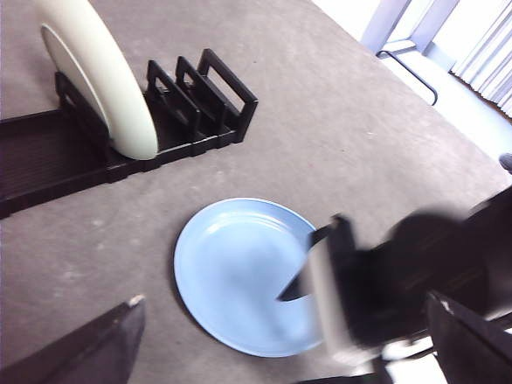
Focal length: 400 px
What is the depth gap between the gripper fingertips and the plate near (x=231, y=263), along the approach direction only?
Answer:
About 30.7 centimetres
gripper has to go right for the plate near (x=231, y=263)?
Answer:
No
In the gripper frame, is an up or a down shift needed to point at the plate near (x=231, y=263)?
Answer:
Down
